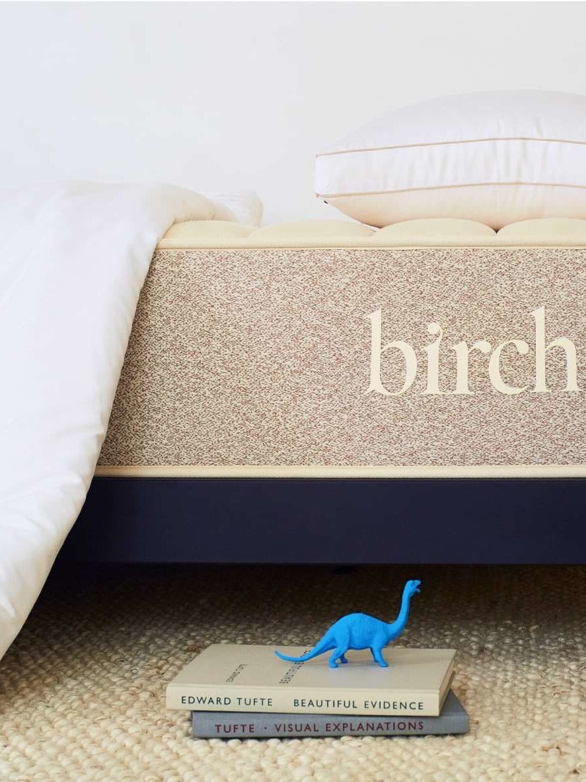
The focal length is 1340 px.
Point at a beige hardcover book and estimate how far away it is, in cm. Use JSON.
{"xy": [312, 681], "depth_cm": 133.6}
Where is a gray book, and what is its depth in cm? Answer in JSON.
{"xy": [328, 725], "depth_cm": 132.2}
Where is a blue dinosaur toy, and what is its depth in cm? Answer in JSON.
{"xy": [361, 633], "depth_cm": 136.0}
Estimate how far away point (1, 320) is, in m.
1.524
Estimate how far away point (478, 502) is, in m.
1.472
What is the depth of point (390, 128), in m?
1.714
